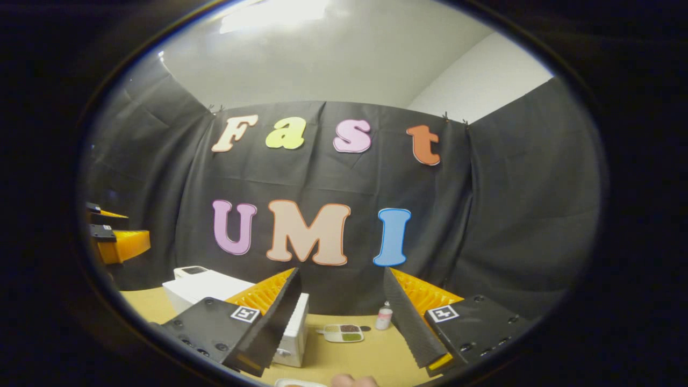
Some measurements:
<question>How far does the camera sit from the point at (345, 180), in meters?</question>
<answer>0.791 meters.</answer>
<question>Please report the distance between the lens and the point at (423, 115). I need it in meters.</question>
<answer>0.884 meters.</answer>
<question>Can you tell how far the point at (475, 144) is from the camera, in meters?</question>
<answer>0.729 meters.</answer>
